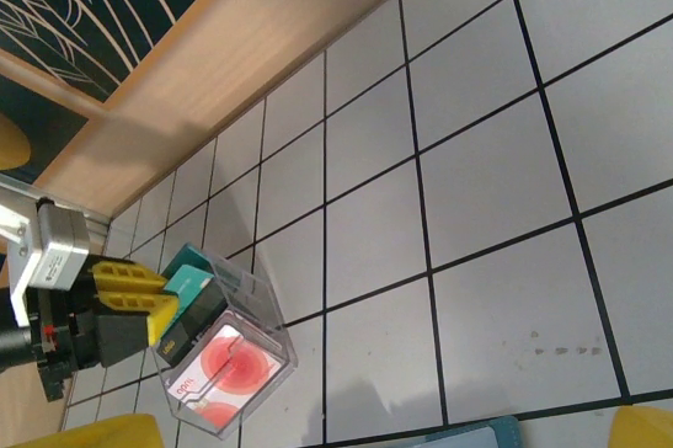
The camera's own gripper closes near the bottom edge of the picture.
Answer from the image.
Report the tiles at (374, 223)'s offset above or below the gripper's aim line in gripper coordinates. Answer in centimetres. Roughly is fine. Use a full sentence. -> In the gripper's own frame, the vertical correction needed to align with the tiles at (374, 223) is 7 centimetres down.
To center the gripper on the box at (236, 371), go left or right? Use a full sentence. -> To bring the tool in line with the box at (236, 371), nudge it left.
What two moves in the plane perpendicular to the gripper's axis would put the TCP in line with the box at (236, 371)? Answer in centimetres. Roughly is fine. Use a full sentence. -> In the end effector's frame, pointing the fingers straight at the box at (236, 371) calls for a shift of 11 centimetres left and 18 centimetres down.
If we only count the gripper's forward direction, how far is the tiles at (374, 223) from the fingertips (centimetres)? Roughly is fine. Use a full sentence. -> Along the gripper's pointing direction, the tiles at (374, 223) lie ahead of the fingertips by 28 centimetres.
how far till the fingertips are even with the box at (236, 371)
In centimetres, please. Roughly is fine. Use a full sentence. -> For the fingertips to be even with the box at (236, 371), the arm must advance 23 centimetres.
